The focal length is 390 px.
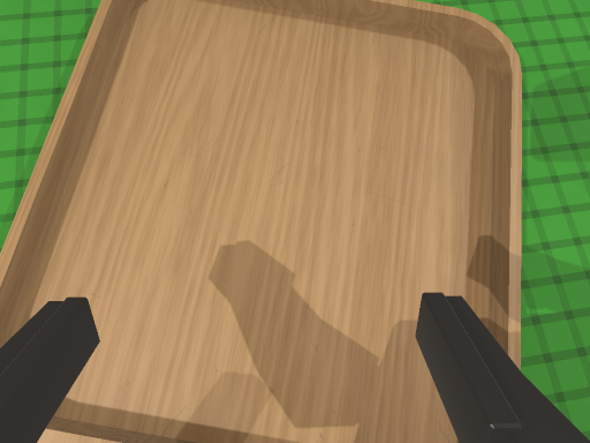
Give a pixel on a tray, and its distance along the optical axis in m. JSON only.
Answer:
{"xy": [272, 216], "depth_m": 0.173}

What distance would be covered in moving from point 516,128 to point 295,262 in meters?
0.116

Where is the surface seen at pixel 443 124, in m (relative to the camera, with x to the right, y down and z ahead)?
(0.073, -0.048, 0.190)

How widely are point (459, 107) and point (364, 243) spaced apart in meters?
0.087

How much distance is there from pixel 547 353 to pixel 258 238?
133 millimetres

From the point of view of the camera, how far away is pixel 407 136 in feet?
0.614

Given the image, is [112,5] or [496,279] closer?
[496,279]

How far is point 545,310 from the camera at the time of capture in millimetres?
170

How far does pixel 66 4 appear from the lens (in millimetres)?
203

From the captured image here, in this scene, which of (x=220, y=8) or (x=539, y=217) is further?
(x=220, y=8)

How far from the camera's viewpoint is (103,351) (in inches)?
6.07

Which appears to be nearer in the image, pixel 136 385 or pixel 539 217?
pixel 136 385

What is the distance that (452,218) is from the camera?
0.177m

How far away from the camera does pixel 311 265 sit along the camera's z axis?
168 millimetres

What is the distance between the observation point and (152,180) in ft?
0.574

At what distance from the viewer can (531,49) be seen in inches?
8.23

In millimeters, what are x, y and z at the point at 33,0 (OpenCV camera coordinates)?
(-137, -116, 203)

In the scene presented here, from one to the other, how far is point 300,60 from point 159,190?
3.78 inches
